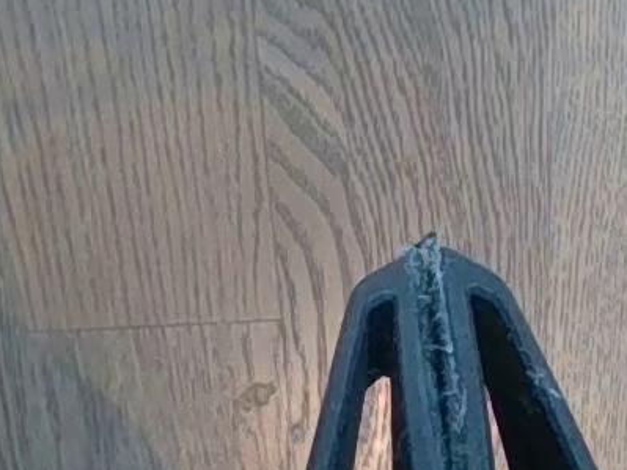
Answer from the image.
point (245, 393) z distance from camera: 48.9 cm.
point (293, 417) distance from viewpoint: 49.2 cm.
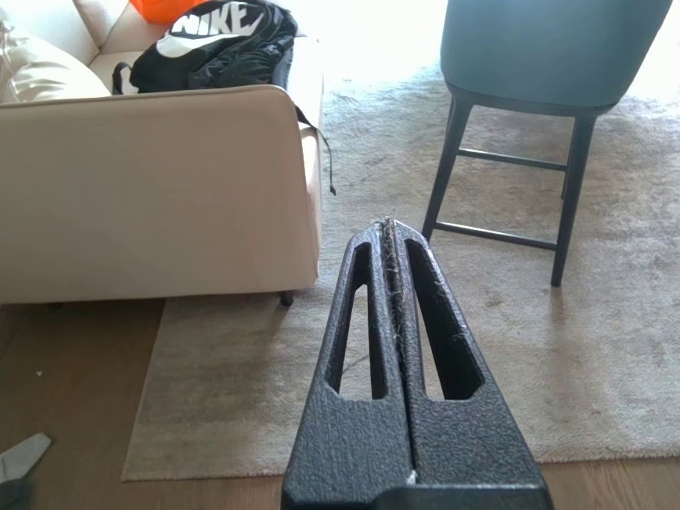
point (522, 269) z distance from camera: 137.9 cm.
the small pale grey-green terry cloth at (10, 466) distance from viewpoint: 110.2 cm.
